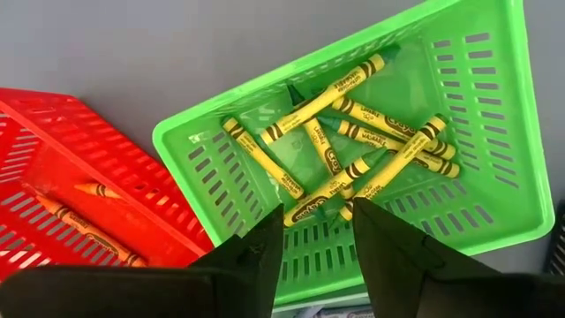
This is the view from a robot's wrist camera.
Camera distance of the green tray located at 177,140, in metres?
About 0.14 m
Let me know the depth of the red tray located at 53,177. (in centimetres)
About 21 cm
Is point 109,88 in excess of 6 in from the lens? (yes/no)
Yes
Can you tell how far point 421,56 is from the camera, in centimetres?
About 16 cm
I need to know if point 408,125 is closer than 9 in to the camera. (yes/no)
Yes
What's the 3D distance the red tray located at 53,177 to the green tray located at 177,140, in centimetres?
About 14 cm
